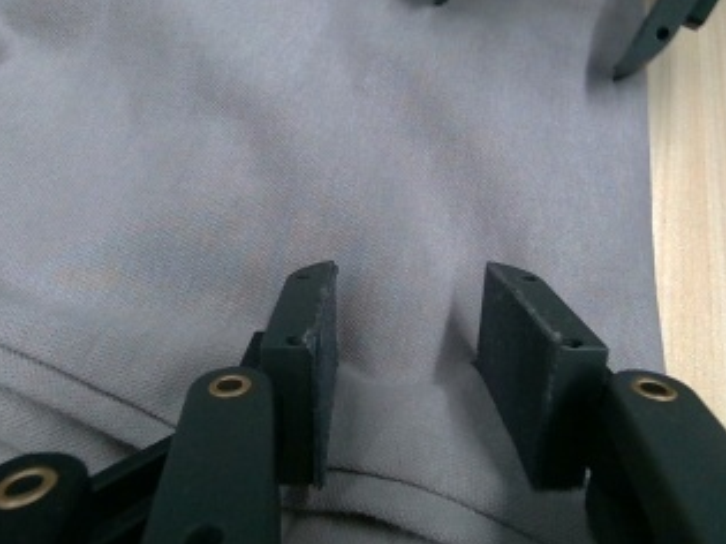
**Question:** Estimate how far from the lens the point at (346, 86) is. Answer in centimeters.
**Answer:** 14.1 cm.

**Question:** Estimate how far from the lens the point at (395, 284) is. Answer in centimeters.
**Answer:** 10.1 cm.

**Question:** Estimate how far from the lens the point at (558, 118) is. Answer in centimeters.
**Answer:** 14.8 cm.

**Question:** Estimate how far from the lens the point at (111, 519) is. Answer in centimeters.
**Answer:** 6.1 cm.

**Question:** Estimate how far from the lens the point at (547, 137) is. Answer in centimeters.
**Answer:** 14.3 cm.

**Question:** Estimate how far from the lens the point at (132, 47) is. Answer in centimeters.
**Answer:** 14.2 cm.

